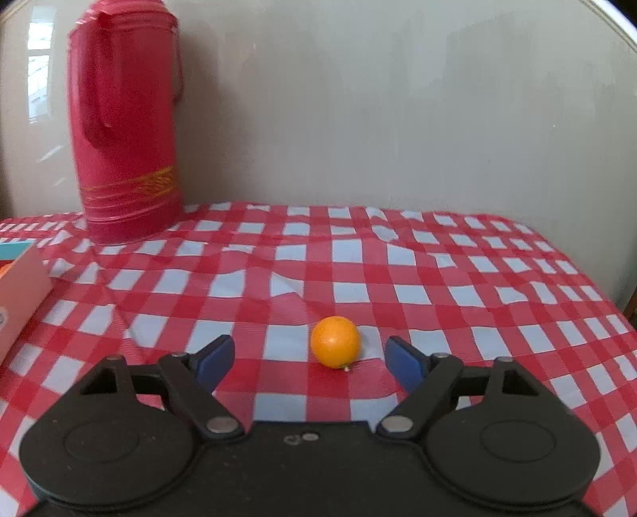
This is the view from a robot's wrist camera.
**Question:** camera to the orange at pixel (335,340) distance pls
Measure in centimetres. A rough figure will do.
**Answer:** 17 cm.

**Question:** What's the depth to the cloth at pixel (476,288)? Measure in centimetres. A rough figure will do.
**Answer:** 26 cm.

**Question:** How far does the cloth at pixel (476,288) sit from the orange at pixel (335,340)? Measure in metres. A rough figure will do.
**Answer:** 0.18 m.

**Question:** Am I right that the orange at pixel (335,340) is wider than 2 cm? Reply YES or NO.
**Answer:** YES.

